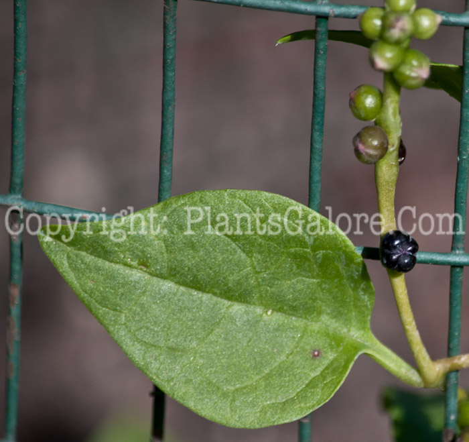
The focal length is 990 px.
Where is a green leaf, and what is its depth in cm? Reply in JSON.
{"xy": [227, 302], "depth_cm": 19.3}
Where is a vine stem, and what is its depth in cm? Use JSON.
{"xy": [388, 224], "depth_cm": 19.0}
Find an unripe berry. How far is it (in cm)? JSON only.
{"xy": [413, 70], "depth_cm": 17.2}
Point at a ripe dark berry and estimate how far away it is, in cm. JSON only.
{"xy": [398, 251], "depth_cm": 18.6}
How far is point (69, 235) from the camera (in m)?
0.186
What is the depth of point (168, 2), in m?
0.188
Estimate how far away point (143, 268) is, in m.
0.189
